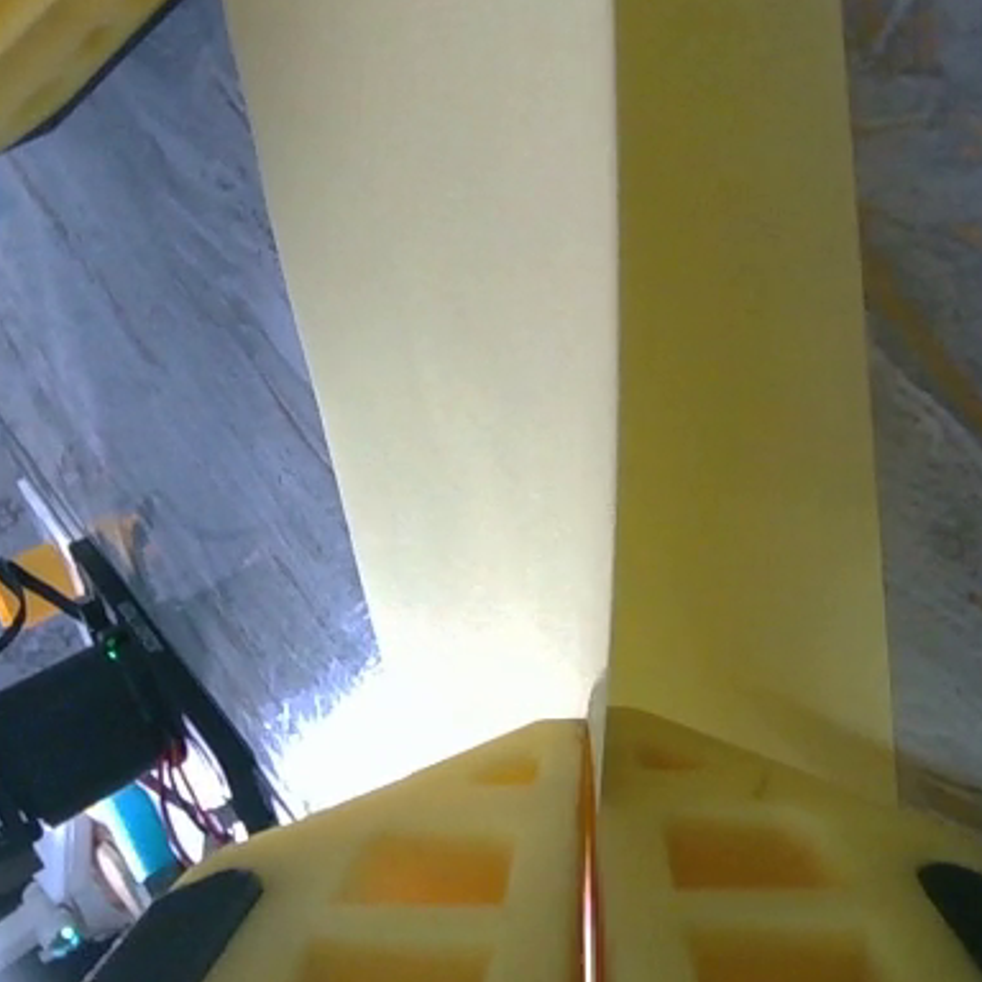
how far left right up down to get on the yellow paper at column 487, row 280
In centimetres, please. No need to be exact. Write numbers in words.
one centimetre left, four centimetres up
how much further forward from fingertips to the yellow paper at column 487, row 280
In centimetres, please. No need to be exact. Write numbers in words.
three centimetres
